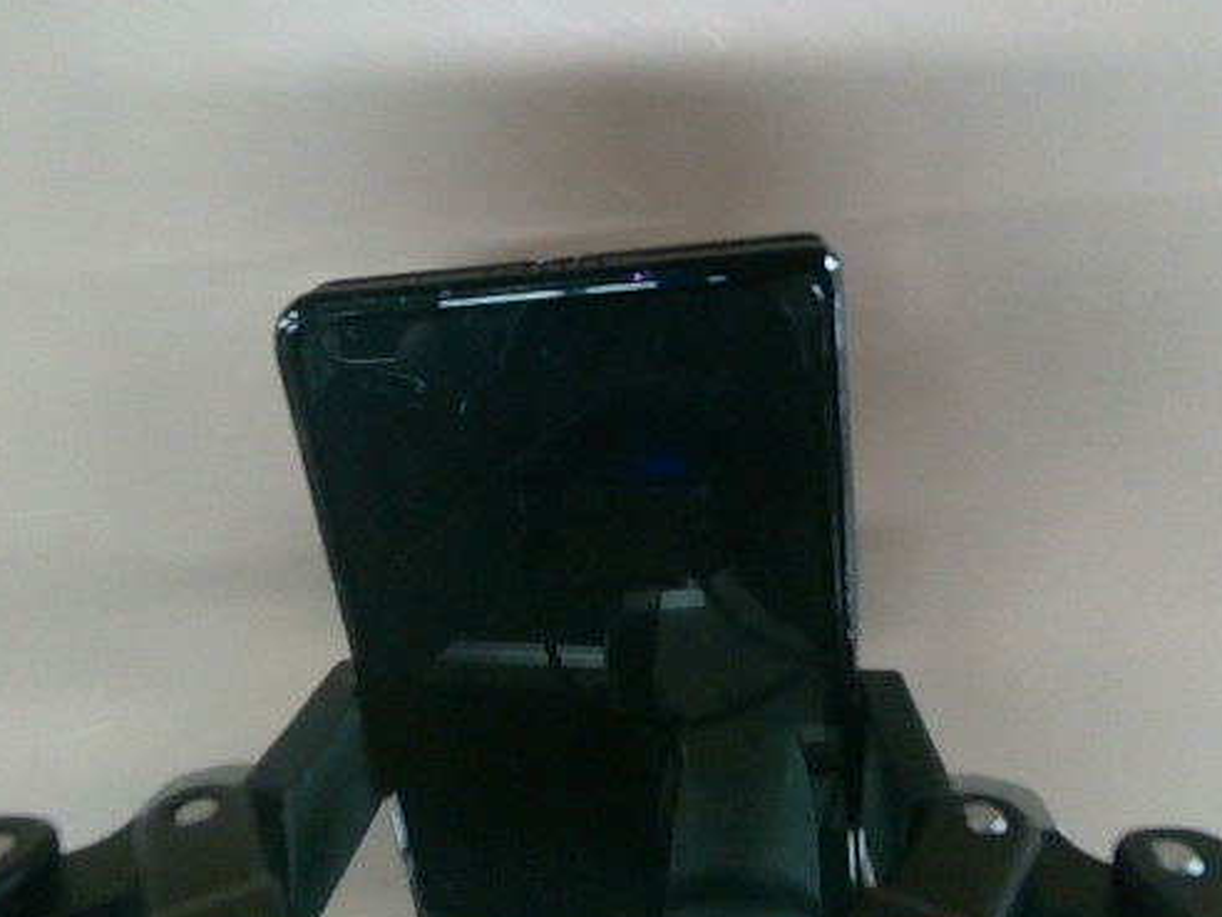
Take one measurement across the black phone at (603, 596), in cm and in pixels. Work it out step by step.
Actual size ≈ 6.9 cm
Endpoints: (341, 607), (853, 586)
Size in the image = √((853 − 341)² + (607 − 586)²) = 512 px
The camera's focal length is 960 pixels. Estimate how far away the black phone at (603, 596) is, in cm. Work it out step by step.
Distance from the camera = focal length × actual size ÷ size in the image = 960 × 6.9 ÷ 512 = 12.9 cm
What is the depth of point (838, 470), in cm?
12.4
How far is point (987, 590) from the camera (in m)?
0.201
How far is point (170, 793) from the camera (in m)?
0.113
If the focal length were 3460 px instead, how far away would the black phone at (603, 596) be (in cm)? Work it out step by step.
Distance from the camera = focal length × actual size ÷ size in the image = 3460 × 6.9 ÷ 512 = 46.6 cm
